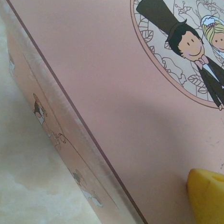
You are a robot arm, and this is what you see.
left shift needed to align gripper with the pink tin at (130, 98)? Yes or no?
no
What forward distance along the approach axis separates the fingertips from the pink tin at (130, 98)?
24 millimetres
